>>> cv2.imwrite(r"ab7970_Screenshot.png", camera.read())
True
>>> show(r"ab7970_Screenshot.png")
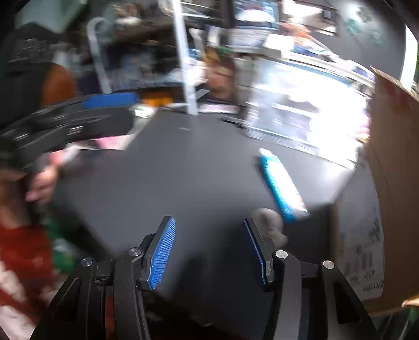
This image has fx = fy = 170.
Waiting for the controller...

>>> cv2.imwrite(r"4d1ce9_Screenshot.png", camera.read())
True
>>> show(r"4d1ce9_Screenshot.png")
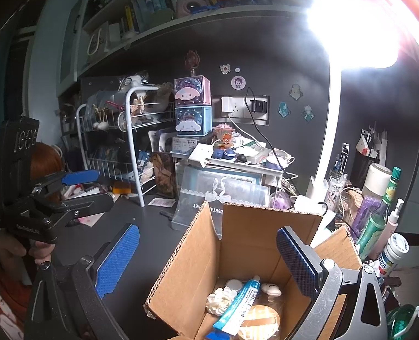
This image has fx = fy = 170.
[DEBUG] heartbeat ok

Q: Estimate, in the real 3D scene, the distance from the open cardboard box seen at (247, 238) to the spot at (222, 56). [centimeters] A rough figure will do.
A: My estimate is 56 cm.
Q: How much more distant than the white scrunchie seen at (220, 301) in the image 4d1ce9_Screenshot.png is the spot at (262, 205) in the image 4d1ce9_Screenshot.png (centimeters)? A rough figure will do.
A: The gap is 17 cm.
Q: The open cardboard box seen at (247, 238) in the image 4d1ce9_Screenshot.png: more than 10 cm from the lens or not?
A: Yes.
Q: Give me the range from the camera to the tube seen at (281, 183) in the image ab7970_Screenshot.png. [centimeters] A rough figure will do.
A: Somewhere near 22 cm.
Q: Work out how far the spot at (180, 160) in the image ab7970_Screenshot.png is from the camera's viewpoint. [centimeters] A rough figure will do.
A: Maybe 28 cm.
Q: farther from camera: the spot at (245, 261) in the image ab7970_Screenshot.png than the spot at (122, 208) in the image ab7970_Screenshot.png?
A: No.
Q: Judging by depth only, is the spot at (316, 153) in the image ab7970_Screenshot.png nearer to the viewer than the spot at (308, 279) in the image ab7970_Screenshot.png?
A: No.
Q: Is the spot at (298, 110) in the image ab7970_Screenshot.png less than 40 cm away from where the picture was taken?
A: Yes.
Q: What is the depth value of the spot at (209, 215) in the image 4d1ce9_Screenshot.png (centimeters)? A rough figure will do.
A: It's roughly 21 cm from the lens.
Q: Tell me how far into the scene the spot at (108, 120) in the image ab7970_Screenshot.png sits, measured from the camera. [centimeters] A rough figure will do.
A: The spot at (108, 120) in the image ab7970_Screenshot.png sits about 9 cm away.
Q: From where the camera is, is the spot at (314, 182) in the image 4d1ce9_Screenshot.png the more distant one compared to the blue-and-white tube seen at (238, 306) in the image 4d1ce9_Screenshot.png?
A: Yes.
